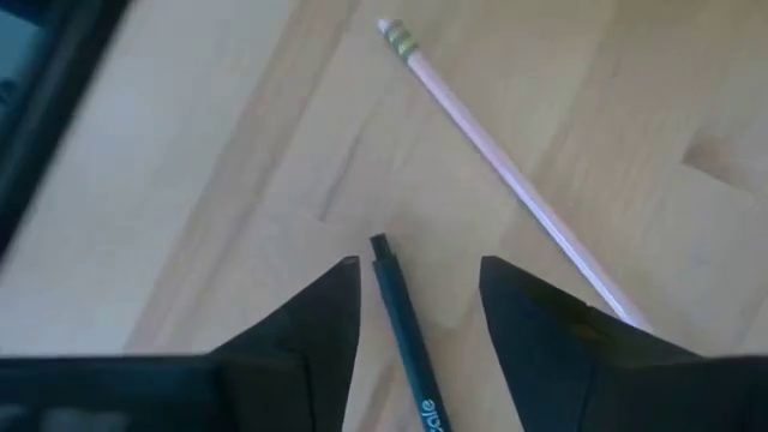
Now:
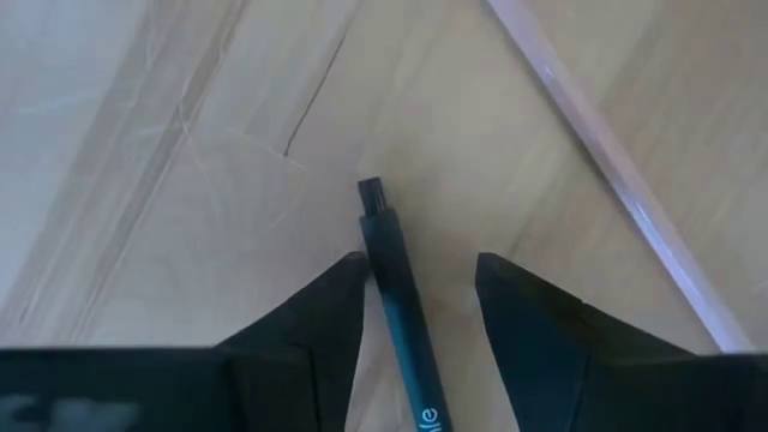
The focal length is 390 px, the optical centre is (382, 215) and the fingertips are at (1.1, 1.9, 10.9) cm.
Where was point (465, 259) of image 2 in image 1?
[449, 287]
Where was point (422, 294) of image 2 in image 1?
[419, 316]
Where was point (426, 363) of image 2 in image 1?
[424, 364]
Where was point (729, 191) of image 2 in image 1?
[635, 233]
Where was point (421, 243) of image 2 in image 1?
[416, 278]
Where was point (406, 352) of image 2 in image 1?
[409, 359]
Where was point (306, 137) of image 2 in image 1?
[337, 208]
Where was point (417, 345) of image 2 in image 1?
[416, 350]
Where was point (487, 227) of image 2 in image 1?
[464, 263]
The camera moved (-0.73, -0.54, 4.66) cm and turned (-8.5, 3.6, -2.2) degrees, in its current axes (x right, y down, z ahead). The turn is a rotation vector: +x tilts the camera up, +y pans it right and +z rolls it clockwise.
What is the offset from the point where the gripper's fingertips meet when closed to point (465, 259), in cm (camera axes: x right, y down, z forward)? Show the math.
Match in image 1: (449, 287)
Lens distortion: small
With the camera's turn undone = (449, 287) rotated by (8.5, -3.6, 2.2) degrees = (421, 230)
Shift in x = 421 − 465 = -44 px
Pixels from centre = 421 − 382 = 39 px
Depth = (focal length × move right − pixels from centre × move ahead) ÷ shift = (390 × (-0.73) − 39 × 4.66) ÷ (-44) = (-284.7 − 181.74) ÷ (-44) = -466.44 ÷ (-44) = 10.6 cm
Right of the camera = (x − centre x) × depth ÷ focal length = (465 − 382) × 10.6 ÷ 390 = 2.3 cm
Down from the camera = (y − centre y) × depth ÷ focal length = (259 − 215) × 10.6 ÷ 390 = 1.2 cm
From the fingertips = (right, down, depth) − fingertips = (2.3, 1.2, 10.6) − (1.1, 1.9, 10.9) = (1.2, -0.7, -0.3) cm
Is that point where the fingertips would close? yes
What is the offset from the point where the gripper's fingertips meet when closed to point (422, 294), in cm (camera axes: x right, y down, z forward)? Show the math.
Match in image 1: (419, 316)
Lens distortion: small
With the camera's turn undone = (419, 316) rotated by (8.5, -3.6, 2.2) degrees = (391, 257)
Shift in y = 257 − 294 = -37 px
Pixels from centre = 257 − 215 = 42 px
Depth = (focal length × move down − pixels from centre × move ahead) ÷ shift = (390 × (-0.54) − 42 × 4.66) ÷ (-37) = (-210.6 − 195.72) ÷ (-37) = -406.32 ÷ (-37) = 11.0 cm
Right of the camera = (x − centre x) × depth ÷ focal length = (422 − 382) × 11.0 ÷ 390 = 1.1 cm
Down from the camera = (y − centre y) × depth ÷ focal length = (294 − 215) × 11.0 ÷ 390 = 2.2 cm
From the fingertips = (right, down, depth) − fingertips = (1.1, 2.2, 11.0) − (1.1, 1.9, 10.9) = (0.0, 0.3, 0.1) cm
Is that point where the fingertips would close? yes
